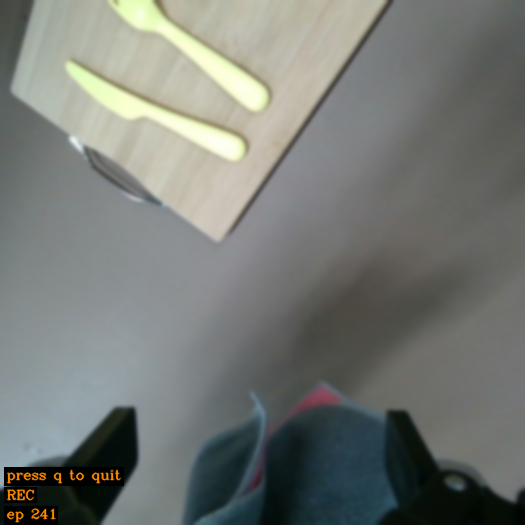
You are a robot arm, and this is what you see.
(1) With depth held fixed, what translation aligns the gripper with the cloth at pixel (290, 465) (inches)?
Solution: right by 0.4 inches / down by 1.1 inches
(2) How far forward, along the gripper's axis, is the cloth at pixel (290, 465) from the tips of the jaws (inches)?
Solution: 0.6 inches
